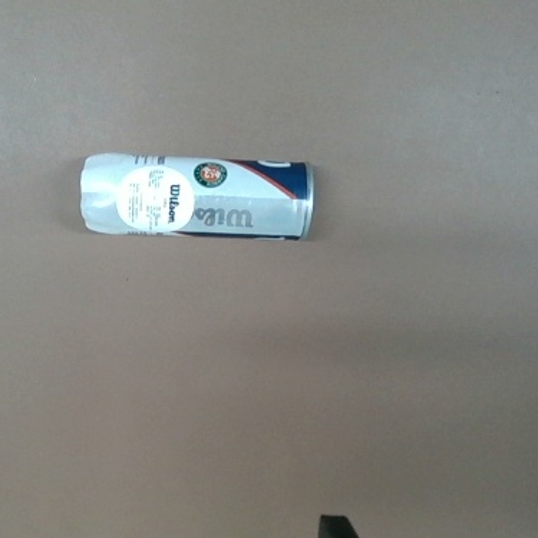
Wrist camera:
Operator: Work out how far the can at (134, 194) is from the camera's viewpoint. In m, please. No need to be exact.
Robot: 0.50 metres.
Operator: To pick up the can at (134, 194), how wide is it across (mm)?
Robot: 70 millimetres.
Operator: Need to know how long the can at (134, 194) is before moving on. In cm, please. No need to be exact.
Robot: 21 centimetres.
